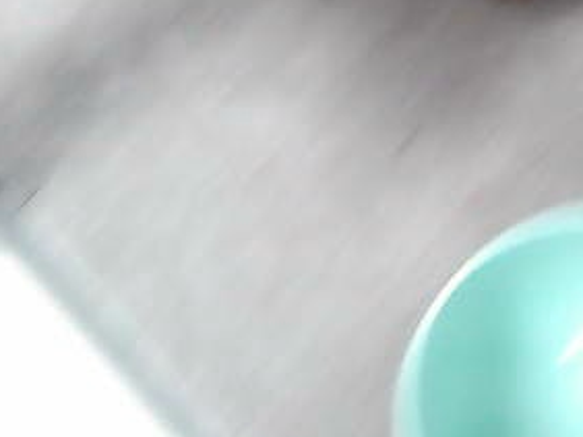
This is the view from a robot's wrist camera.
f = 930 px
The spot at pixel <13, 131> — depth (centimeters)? The camera is 52.7 cm from the spot at pixel <13, 131>.
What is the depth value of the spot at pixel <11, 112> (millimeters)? I'd estimate 534 mm.
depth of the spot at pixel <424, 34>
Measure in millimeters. About 410 mm from the camera.
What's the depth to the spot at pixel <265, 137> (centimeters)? The spot at pixel <265, 137> sits about 43.5 cm away.
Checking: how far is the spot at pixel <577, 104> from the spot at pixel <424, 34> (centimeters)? Somewhere around 8.3 cm.
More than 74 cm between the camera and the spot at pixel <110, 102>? no
